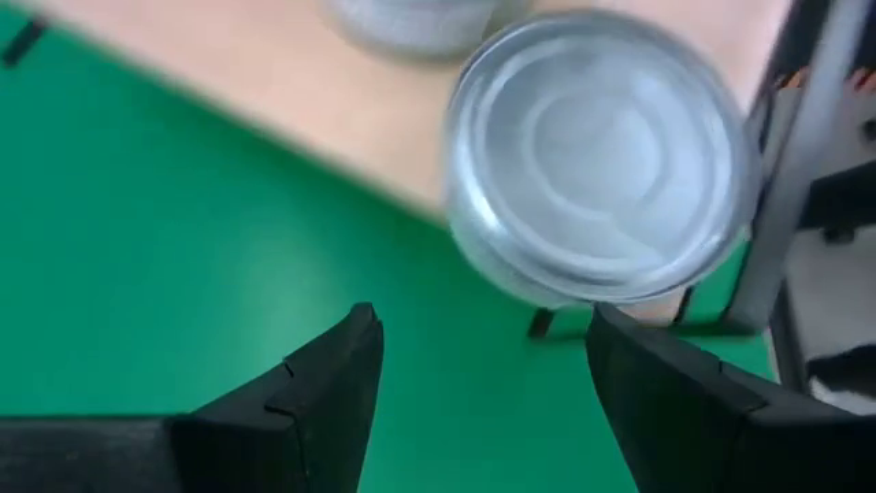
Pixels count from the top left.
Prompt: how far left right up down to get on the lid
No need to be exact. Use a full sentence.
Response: To point right at the lid, I need to shift 0.03 m right and 0.04 m up.

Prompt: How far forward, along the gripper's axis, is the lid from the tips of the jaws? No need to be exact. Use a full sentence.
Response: Projected onto the approach axis, the distance from the fingertips to the lid comes to 0.03 m.

